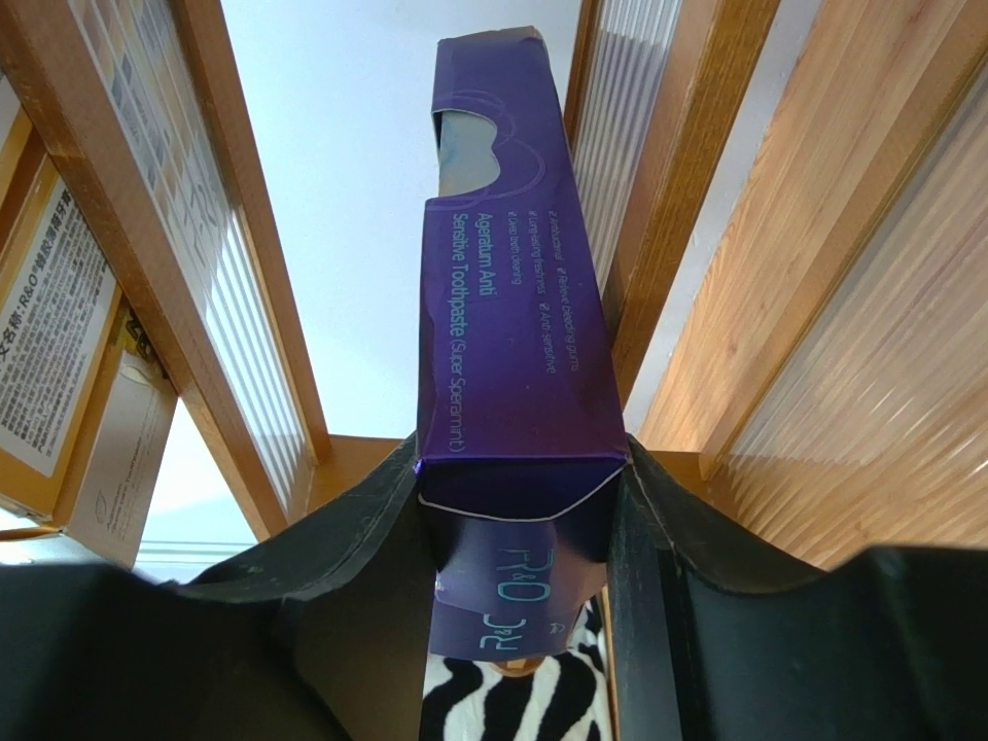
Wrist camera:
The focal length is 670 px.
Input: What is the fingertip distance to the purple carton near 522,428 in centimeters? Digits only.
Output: 3.6
